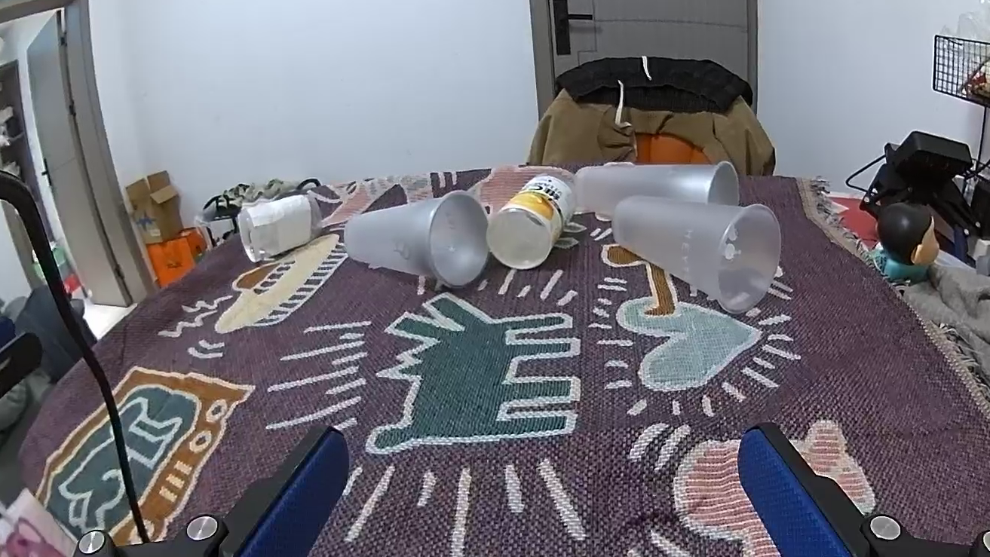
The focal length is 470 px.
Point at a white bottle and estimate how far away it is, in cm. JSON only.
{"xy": [525, 230], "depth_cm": 42.1}
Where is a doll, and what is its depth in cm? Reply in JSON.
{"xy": [905, 250], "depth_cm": 33.0}
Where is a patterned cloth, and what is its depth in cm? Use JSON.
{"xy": [545, 543], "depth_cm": 19.9}
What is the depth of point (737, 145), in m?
0.980
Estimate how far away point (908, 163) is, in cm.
40.2
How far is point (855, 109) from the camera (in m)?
0.938
